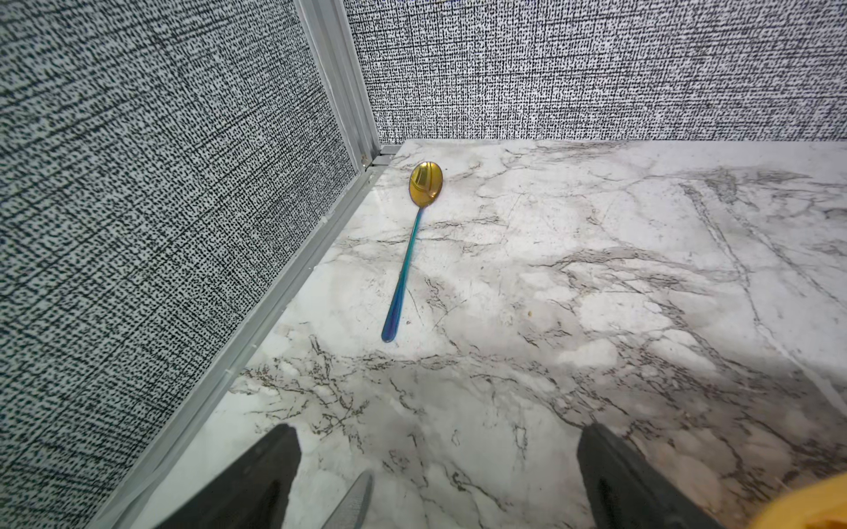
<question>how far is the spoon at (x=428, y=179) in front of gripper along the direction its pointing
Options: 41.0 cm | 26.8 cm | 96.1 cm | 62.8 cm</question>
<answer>26.8 cm</answer>
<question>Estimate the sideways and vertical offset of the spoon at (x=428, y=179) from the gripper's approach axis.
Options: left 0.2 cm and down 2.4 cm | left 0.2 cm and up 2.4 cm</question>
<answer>left 0.2 cm and up 2.4 cm</answer>
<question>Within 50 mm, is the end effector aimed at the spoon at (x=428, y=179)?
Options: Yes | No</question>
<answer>Yes</answer>
